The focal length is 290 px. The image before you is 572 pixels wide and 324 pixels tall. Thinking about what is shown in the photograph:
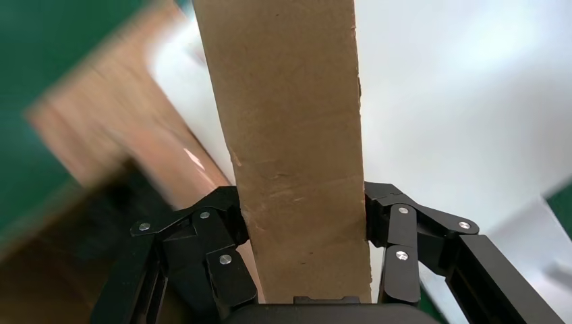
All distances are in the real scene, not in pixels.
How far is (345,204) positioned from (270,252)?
38mm

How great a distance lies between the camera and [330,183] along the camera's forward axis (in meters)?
0.120

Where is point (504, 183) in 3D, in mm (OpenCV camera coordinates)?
(336, 27, 448)

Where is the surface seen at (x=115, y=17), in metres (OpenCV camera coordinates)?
(-0.221, -0.191, 0.375)

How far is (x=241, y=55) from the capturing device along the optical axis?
103mm

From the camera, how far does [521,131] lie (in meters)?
0.428

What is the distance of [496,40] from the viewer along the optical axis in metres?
0.394

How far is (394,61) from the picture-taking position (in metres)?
0.396

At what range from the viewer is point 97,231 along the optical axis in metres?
0.415

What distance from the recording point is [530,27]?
15.39 inches

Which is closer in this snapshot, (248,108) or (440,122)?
(248,108)

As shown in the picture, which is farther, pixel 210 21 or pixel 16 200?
pixel 16 200

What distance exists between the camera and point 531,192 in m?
0.452

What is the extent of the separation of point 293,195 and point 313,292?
50mm

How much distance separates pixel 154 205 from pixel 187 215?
316 millimetres

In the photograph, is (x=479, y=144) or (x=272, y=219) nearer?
(x=272, y=219)

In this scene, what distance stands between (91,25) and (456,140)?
1.724 feet

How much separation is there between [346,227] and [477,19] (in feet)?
1.343

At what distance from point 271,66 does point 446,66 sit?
0.386m

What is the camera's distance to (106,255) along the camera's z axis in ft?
1.398

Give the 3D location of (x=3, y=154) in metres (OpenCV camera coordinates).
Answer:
(-0.402, -0.015, 0.413)
